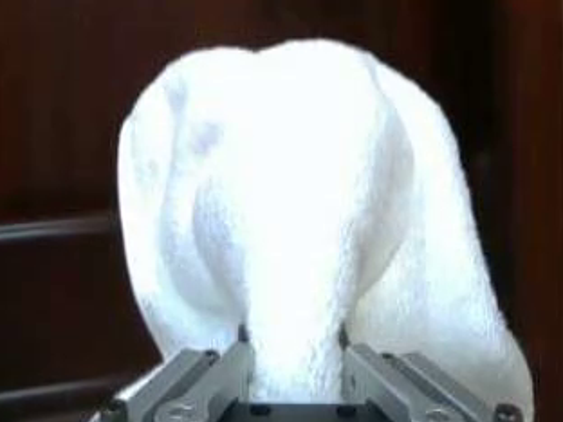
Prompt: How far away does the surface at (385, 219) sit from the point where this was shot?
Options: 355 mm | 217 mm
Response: 217 mm

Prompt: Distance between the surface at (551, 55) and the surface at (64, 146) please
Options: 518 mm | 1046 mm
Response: 518 mm

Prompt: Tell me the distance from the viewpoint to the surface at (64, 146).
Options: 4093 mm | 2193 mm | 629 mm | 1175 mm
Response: 629 mm

